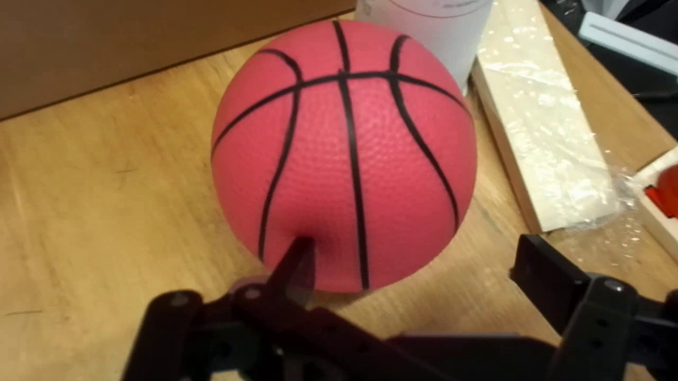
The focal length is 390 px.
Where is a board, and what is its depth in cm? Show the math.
Position in the image: (540, 127)
Edges: (492, 130), (577, 98)
Span in the image = sqrt((577 - 492)^2 + (130 - 98)^2) = 91 px
True span ≈ 5.4 cm
Distance from the camera = focal length * true span / span in the image = 390 * 5.4 / 91 = 23.1 cm
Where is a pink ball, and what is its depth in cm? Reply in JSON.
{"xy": [339, 158], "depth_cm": 13.4}
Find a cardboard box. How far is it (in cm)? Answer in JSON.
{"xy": [137, 43], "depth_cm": 23.2}
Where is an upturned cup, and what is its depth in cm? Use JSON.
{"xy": [440, 36], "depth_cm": 19.1}
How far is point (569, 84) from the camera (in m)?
0.238
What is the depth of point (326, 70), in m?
0.138
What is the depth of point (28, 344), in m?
0.200
